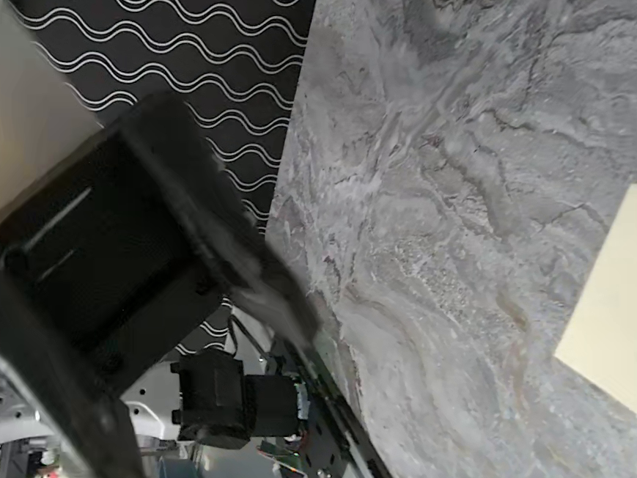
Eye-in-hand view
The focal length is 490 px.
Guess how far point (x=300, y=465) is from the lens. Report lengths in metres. Point (x=300, y=465) sits about 0.54 metres away.
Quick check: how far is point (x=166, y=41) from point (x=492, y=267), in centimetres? About 50 centimetres, straight-line.
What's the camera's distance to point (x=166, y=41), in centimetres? Maybe 64 centimetres.
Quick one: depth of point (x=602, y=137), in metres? Maybe 0.29 metres.
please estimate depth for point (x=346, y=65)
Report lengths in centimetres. The camera is 55 centimetres from point (x=346, y=65).
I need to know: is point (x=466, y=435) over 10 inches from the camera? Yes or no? yes
